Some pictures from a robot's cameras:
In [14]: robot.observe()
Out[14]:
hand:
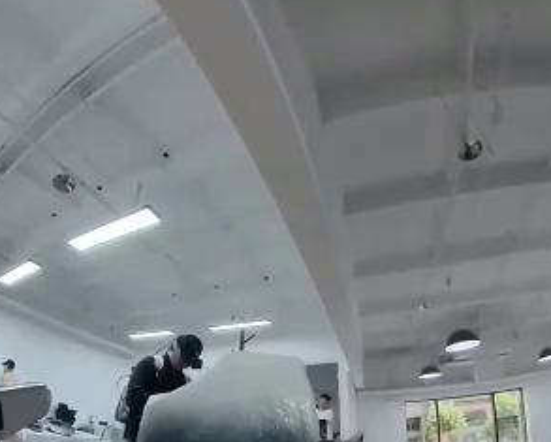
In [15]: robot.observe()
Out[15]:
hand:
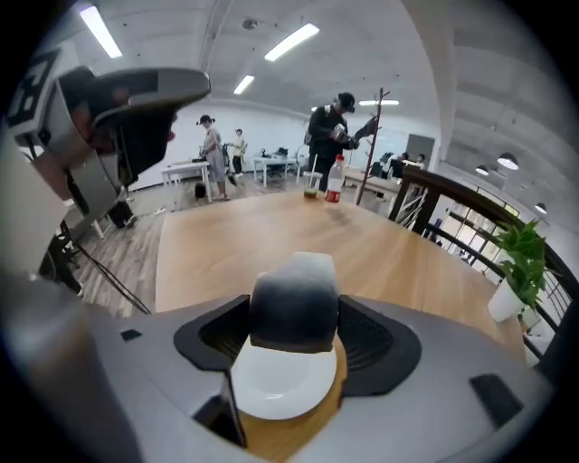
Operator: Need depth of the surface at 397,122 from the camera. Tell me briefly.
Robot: Estimated at 3.73 metres.
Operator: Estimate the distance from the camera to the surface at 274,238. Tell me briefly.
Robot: 0.39 metres, roughly.
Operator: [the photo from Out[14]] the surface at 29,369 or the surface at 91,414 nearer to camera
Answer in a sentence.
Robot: It's the surface at 29,369.
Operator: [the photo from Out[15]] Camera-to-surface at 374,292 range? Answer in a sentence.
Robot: Its depth is about 0.25 metres.
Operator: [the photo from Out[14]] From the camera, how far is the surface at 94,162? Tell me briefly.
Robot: Roughly 3.10 metres from the viewpoint.
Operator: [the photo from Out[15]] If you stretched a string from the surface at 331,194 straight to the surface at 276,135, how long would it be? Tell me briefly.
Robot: Roughly 6.79 metres in a straight line.
